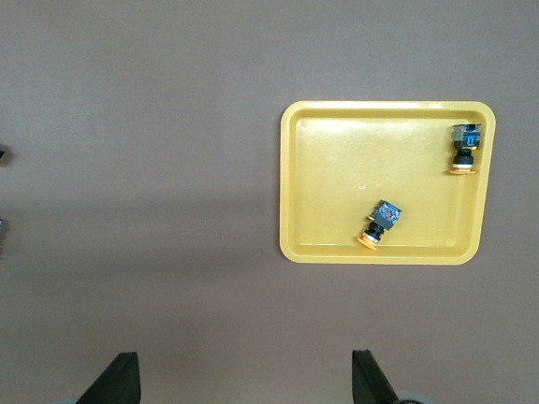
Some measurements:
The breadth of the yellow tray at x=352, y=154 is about 333 mm.
